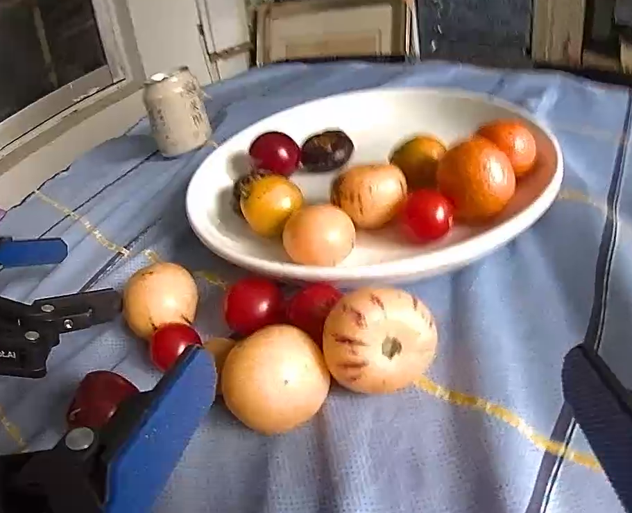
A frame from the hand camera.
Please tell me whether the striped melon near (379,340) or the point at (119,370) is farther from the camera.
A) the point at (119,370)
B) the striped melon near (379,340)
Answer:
A
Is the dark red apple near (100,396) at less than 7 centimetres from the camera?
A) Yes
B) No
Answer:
B
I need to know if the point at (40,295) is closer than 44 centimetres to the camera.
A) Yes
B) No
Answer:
A
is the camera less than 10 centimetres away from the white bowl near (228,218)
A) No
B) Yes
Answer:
A
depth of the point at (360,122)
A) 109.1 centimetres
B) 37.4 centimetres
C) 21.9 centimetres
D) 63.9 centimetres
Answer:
B
